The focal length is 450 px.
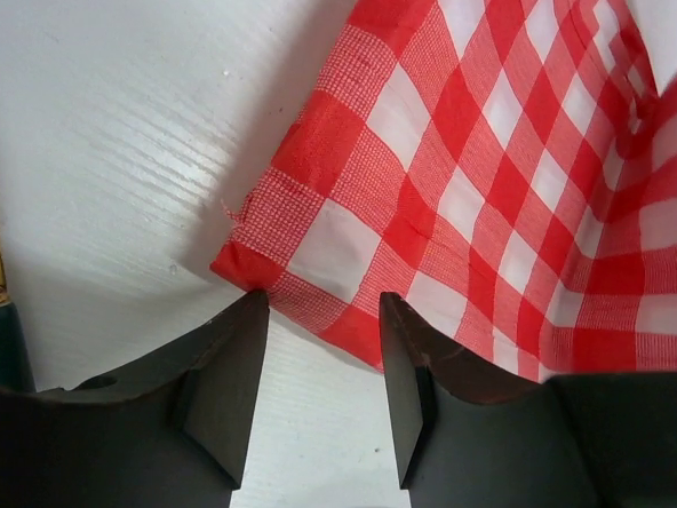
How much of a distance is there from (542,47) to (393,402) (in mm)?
211

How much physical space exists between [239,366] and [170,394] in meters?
0.038

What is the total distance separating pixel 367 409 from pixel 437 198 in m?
0.102

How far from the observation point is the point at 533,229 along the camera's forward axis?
252 mm

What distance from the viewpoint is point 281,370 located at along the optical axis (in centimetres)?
17.7

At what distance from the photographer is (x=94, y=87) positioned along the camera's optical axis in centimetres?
12.9

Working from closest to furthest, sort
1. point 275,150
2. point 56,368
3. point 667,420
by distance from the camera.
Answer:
point 667,420 → point 56,368 → point 275,150

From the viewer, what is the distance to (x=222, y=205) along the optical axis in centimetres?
15.5

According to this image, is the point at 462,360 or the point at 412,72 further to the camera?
the point at 412,72

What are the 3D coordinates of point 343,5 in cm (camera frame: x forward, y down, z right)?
(17.3, -9.7, 0.2)

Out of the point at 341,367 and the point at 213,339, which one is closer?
the point at 213,339

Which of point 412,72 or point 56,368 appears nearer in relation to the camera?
point 56,368

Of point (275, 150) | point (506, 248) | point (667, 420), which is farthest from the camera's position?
point (506, 248)

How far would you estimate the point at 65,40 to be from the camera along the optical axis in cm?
12.4

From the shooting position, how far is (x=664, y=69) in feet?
1.125

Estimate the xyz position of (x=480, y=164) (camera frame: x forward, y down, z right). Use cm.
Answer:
(21.8, -4.4, 7.0)

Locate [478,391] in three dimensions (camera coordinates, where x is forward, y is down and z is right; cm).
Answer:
(6.7, 2.1, 2.1)

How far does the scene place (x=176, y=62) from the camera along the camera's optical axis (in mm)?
141

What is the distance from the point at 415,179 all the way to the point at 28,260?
139 millimetres

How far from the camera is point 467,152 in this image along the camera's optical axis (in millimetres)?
210

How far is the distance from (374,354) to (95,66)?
141 millimetres

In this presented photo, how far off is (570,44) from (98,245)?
263mm

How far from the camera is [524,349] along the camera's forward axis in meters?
0.256
